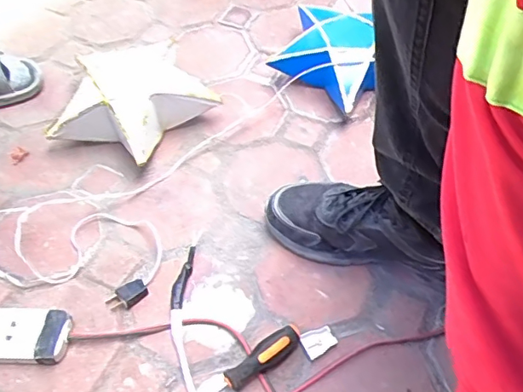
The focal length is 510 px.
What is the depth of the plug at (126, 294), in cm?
62.1
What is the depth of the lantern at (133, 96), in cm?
79.2
